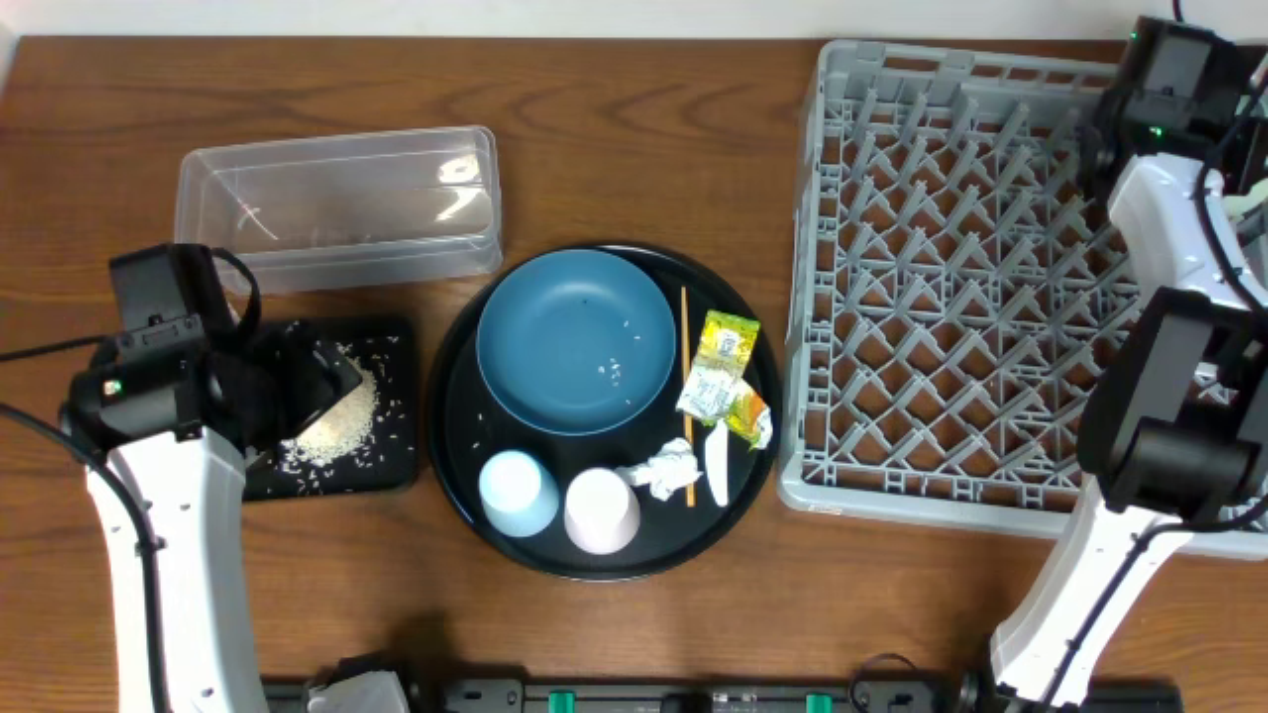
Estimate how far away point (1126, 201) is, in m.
0.66
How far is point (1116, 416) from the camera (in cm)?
55.0
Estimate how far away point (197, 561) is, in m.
0.43
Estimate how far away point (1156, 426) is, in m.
0.54
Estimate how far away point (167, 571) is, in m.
0.43
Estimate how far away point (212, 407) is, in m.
0.49
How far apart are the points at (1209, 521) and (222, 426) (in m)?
0.58
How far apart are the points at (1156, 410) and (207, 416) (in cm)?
53.5
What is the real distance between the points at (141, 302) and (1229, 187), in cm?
83.4
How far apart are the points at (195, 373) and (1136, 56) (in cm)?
72.6
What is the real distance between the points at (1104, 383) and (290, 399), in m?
0.55
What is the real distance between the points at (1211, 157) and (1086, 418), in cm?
23.7
